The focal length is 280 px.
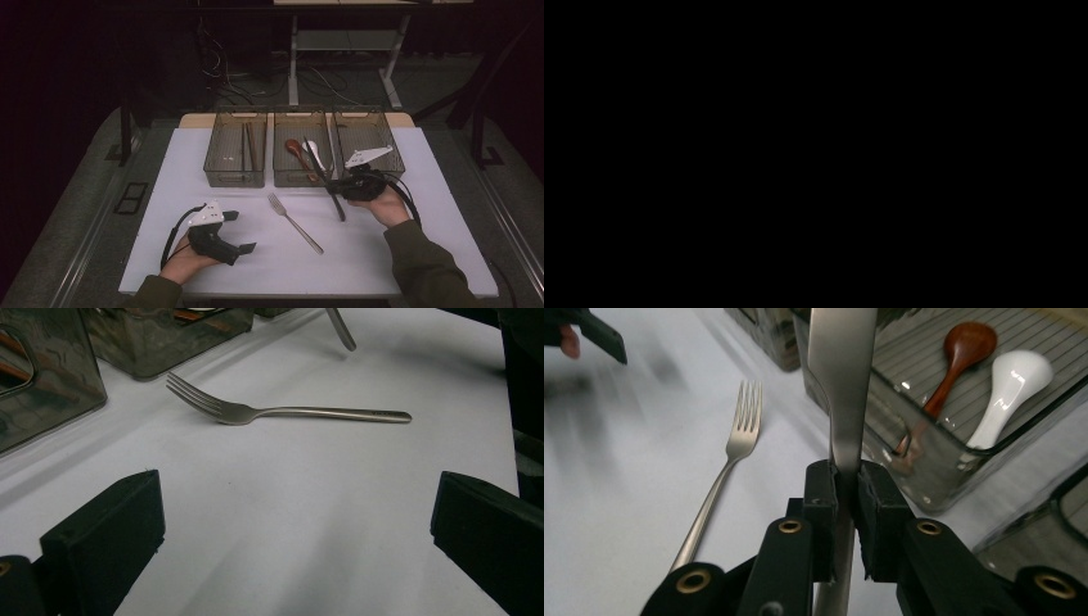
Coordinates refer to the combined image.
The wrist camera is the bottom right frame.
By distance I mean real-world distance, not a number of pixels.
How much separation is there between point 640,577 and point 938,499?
0.188m

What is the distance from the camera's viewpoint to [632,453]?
231mm

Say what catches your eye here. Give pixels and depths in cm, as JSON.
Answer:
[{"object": "metal fork", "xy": [730, 454], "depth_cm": 21.6}, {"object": "white spoon", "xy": [1008, 388], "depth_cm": 21.0}, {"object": "long metal knife", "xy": [843, 379], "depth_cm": 8.8}, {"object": "brown spoon", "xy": [957, 362], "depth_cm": 23.1}]

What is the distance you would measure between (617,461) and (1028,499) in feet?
0.995

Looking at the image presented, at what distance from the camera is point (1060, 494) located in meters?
0.098

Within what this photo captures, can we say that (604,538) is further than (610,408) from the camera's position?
No

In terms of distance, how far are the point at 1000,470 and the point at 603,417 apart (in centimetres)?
33.2

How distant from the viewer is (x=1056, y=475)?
182mm

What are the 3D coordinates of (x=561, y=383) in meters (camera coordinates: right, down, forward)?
(-0.265, -0.082, 0.289)

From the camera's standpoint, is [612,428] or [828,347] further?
[612,428]

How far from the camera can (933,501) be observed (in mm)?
161

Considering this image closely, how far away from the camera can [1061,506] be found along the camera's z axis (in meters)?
0.096

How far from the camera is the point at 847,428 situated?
9.4 centimetres

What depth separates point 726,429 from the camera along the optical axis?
23.3 centimetres

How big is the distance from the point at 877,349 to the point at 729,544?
0.214 metres

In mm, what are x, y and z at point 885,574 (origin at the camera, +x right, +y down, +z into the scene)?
(19, 30, 74)

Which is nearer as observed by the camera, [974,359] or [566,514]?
[566,514]

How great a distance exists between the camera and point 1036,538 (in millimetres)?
106
